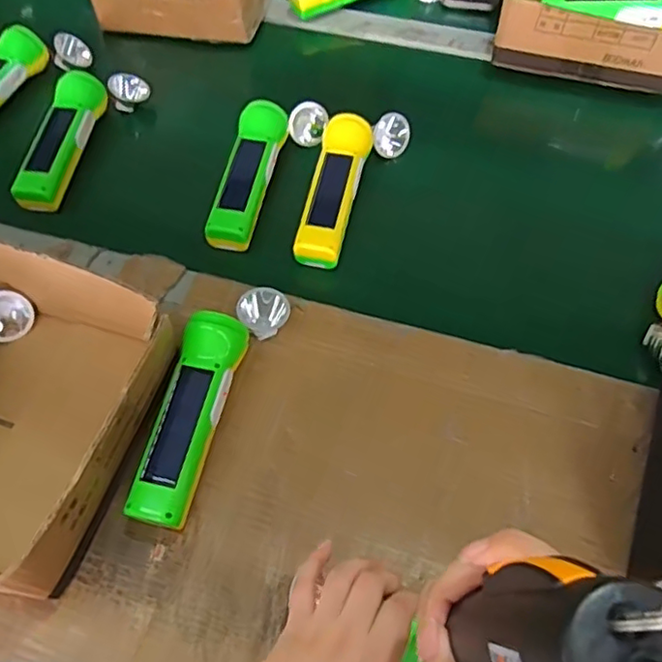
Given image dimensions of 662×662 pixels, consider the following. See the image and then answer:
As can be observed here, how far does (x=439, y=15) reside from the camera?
77.9 cm

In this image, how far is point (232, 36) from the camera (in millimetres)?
722

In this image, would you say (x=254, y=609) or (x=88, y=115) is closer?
(x=254, y=609)

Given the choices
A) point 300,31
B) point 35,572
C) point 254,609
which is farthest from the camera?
point 300,31

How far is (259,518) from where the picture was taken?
435mm

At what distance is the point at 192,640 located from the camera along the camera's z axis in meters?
0.41

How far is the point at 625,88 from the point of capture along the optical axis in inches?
26.88

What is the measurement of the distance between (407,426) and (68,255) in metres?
0.36

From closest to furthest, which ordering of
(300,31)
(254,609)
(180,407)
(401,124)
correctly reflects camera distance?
(254,609), (180,407), (401,124), (300,31)

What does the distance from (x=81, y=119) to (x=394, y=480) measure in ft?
1.61

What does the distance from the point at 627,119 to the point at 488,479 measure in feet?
1.73

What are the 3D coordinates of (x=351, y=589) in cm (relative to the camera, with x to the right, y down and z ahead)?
(1.3, 16.0, 36.6)

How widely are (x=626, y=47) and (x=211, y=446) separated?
59.7 centimetres

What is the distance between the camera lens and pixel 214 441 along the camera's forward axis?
46.8cm

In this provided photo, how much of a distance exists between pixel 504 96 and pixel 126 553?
2.154 ft

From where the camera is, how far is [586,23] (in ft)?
2.07

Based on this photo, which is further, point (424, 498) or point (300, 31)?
point (300, 31)

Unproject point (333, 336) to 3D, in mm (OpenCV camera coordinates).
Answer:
(2, 5, 526)

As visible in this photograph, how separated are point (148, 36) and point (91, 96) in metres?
0.18

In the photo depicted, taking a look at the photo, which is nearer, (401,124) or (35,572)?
(35,572)

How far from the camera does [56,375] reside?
496 millimetres

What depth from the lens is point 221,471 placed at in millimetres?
461

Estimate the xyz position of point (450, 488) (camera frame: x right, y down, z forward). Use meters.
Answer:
(0.092, 0.121, 0.456)
